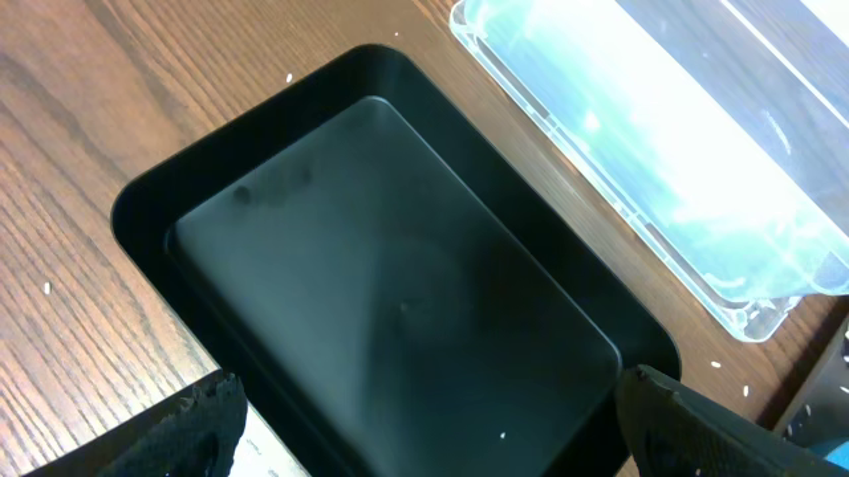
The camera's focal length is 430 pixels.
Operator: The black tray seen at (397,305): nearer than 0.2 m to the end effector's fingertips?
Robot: yes
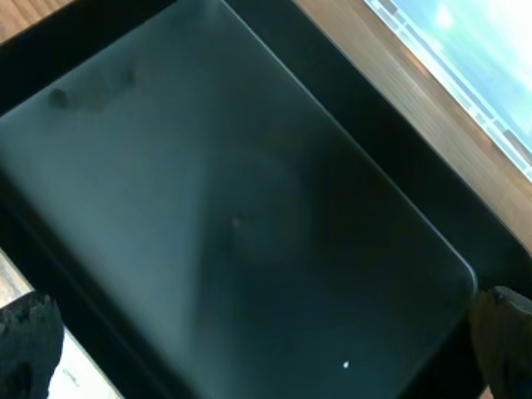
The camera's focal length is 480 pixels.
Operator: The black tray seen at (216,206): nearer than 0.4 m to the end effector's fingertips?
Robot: yes
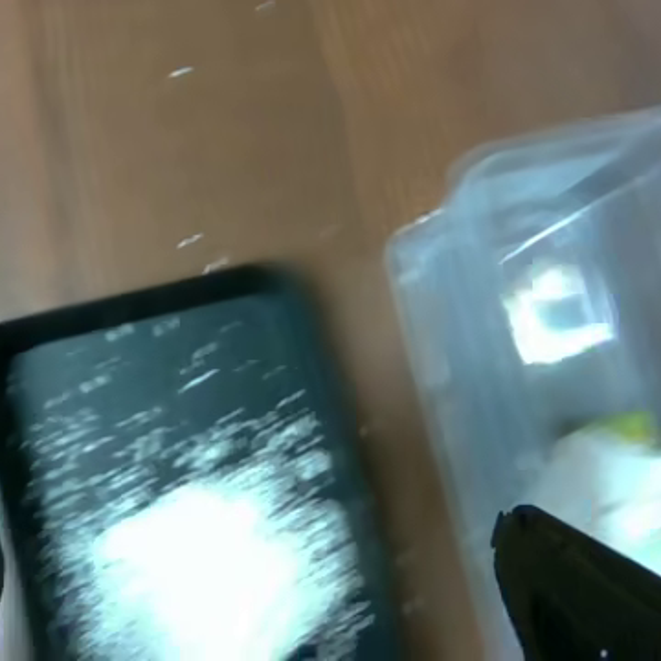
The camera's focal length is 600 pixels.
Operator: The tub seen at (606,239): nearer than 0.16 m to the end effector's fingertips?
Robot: no
